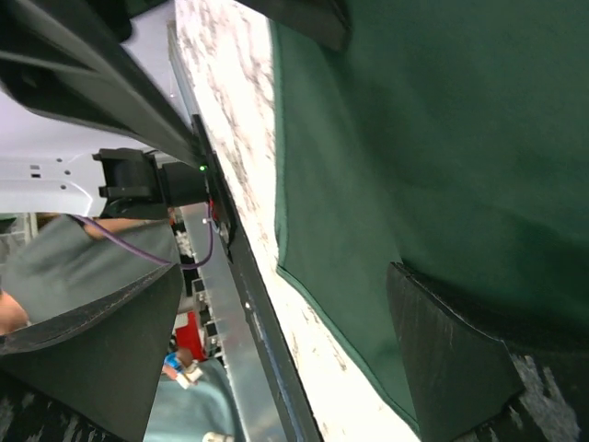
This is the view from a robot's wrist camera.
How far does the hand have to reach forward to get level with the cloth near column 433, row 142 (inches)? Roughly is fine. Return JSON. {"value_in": 1}
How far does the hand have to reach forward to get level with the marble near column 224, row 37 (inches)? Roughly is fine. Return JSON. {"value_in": 10}
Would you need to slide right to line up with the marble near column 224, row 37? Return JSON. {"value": false}
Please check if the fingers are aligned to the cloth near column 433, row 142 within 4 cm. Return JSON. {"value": false}
